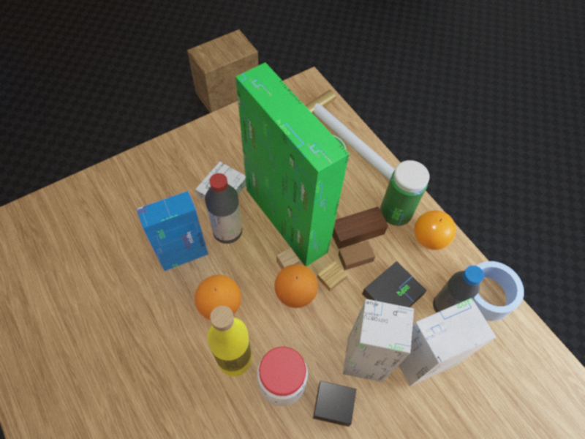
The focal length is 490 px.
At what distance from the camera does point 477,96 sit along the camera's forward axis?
2394mm

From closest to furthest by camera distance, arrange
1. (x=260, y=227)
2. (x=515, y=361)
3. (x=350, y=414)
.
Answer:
1. (x=350, y=414)
2. (x=515, y=361)
3. (x=260, y=227)

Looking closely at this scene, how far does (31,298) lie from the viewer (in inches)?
35.10

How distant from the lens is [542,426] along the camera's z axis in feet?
2.657

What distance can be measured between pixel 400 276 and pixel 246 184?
350mm

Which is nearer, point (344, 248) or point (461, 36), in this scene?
point (344, 248)

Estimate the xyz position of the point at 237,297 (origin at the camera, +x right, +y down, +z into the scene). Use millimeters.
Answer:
(-95, 134, 845)

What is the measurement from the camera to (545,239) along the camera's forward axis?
2019mm

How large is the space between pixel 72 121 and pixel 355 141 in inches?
65.90

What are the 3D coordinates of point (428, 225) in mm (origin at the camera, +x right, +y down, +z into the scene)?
(254, 12, 913)

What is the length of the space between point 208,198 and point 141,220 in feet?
0.397

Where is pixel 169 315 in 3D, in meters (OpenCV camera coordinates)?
(-0.222, 0.173, 0.883)

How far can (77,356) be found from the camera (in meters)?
0.843

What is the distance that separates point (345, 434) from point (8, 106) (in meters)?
2.222

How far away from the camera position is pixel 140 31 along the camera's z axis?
254.8 cm

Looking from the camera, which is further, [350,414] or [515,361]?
[515,361]

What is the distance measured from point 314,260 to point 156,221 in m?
0.314

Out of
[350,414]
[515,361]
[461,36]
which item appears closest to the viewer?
[350,414]

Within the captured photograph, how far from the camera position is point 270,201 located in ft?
3.001

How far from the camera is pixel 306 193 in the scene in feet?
2.420

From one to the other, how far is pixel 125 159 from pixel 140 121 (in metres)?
1.300

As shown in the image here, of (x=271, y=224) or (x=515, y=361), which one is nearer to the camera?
(x=515, y=361)

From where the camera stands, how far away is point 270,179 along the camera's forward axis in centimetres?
84.9
